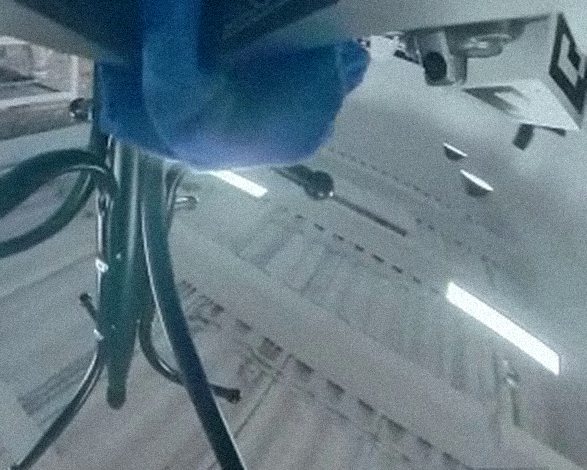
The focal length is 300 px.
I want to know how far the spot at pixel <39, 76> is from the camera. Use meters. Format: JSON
{"value_m": 1.46}
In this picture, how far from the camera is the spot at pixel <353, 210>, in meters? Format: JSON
{"value_m": 3.88}
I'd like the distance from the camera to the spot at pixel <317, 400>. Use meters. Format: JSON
{"value_m": 1.91}
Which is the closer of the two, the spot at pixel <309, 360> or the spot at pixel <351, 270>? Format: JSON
{"value": "spot at pixel <309, 360>"}
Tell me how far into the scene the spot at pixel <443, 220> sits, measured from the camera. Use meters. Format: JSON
{"value_m": 5.24}
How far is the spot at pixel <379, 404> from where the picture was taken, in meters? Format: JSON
{"value_m": 2.02}
